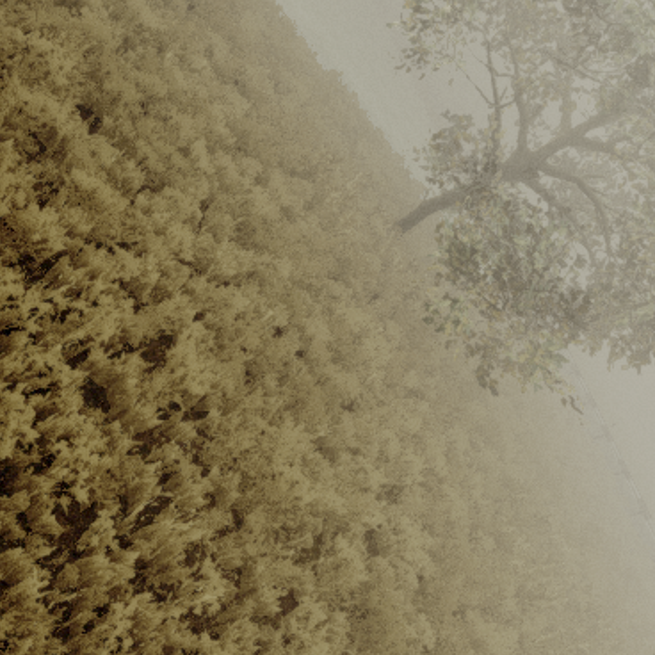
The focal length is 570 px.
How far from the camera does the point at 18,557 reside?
381cm

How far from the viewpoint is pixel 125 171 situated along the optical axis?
263 inches

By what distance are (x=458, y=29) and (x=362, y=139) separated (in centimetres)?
513

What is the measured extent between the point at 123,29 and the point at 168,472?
6528 millimetres

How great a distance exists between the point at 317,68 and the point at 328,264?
33.5 ft

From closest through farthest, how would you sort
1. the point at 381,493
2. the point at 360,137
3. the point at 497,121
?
the point at 381,493 → the point at 497,121 → the point at 360,137

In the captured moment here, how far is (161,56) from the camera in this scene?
9.05 metres

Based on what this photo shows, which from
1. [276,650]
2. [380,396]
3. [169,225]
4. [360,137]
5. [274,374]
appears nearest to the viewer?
[276,650]

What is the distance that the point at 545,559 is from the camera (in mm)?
11723

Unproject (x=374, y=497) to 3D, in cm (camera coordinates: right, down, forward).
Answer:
(64, 226, 792)

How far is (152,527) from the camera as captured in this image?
4624 mm

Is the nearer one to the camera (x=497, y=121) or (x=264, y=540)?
(x=264, y=540)

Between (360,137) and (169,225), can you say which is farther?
(360,137)

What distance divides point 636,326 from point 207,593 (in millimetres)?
10102

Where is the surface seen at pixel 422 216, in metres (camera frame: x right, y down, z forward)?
(2.58, -3.06, 15.21)

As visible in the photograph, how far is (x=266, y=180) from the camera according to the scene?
1018cm

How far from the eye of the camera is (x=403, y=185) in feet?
62.4

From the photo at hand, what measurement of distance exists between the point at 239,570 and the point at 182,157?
542cm

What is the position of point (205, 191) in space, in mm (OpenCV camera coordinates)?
(-1686, -1910, 7773)

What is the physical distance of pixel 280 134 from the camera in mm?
11363

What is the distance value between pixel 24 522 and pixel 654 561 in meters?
28.0

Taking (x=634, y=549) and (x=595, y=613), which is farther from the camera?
(x=634, y=549)
